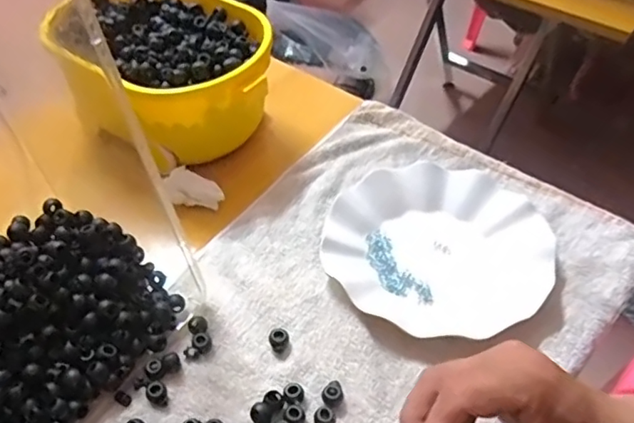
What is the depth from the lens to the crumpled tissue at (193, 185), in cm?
54.0
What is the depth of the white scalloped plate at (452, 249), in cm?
48.5
